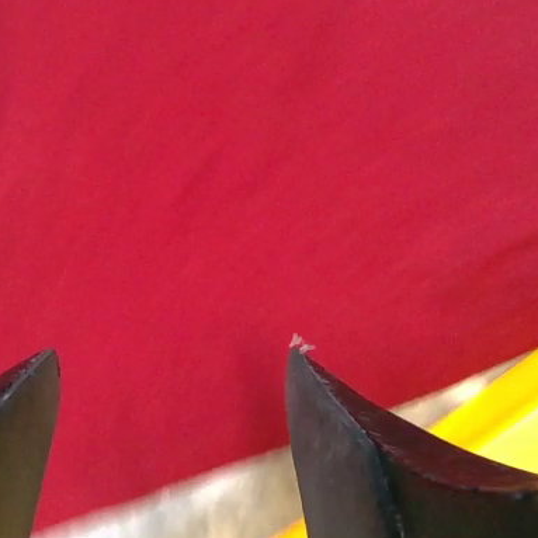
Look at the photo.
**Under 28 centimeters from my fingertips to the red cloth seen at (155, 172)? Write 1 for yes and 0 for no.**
1

